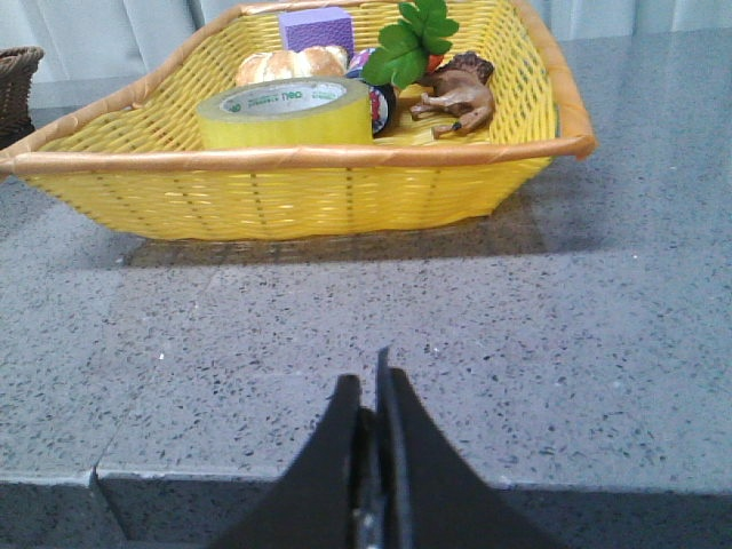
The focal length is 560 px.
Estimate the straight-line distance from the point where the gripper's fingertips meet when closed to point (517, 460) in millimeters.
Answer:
87

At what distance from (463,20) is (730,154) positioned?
0.291 meters

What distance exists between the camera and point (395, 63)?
40.7cm

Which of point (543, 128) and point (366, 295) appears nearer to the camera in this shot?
point (366, 295)

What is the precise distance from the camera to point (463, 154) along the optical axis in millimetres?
259

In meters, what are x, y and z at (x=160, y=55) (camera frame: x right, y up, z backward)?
(-0.264, 0.270, -0.744)

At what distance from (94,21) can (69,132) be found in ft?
1.617

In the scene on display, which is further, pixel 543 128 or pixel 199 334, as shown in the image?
pixel 543 128

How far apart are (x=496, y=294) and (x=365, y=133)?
0.491ft

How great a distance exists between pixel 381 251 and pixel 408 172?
0.169 ft

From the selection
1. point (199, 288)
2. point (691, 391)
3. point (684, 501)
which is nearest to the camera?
point (684, 501)

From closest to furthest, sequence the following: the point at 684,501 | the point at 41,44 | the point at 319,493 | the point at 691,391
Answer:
the point at 319,493
the point at 684,501
the point at 691,391
the point at 41,44

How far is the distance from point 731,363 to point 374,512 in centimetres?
17.1

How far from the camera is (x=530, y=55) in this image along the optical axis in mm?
374

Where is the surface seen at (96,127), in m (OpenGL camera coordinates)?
(-0.166, 0.084, -0.355)

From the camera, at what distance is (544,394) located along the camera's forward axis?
205mm

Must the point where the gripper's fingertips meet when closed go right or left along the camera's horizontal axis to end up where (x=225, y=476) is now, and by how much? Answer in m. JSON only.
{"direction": "left", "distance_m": 0.048}

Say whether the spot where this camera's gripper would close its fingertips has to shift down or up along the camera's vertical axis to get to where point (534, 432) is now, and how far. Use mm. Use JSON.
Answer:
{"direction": "down", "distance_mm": 26}

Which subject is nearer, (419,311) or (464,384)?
(464,384)

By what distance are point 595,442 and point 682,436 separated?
2.8 cm

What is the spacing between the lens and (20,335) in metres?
0.267

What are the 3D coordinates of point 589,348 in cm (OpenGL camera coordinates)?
(8.9, -3.4, -22.3)

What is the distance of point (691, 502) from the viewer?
170 mm

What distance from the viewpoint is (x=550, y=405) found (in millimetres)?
201

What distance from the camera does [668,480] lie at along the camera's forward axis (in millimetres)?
172

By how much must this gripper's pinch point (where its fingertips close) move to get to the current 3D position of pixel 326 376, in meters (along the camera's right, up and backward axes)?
(-0.017, -0.014, -0.107)

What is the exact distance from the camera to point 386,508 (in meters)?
0.097
